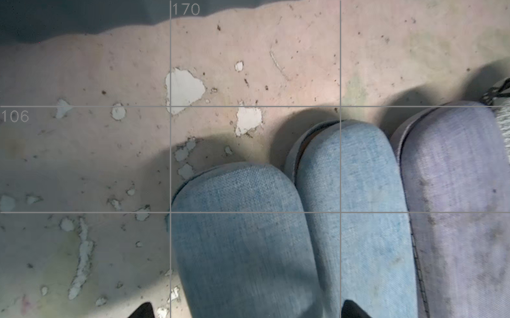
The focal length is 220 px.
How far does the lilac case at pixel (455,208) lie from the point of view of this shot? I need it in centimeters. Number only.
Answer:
11.5
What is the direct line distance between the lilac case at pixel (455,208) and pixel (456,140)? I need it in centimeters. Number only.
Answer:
3.3
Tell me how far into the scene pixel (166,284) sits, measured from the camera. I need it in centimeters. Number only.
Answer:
10.9
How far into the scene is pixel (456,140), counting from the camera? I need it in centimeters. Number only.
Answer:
11.5
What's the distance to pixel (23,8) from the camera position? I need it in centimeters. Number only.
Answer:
8.7
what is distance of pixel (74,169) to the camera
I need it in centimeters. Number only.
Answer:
9.8
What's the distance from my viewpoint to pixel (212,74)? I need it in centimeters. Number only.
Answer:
11.1
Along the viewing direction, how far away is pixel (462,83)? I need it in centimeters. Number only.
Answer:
15.0
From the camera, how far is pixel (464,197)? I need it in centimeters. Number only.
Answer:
11.5
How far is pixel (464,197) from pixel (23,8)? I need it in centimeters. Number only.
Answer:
21.4
